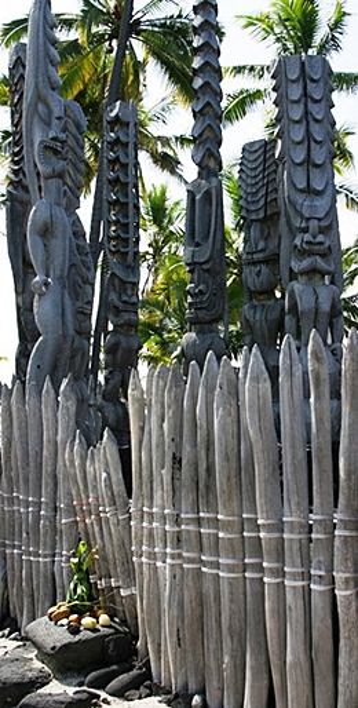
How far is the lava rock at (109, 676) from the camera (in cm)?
501.4
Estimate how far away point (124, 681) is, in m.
4.914
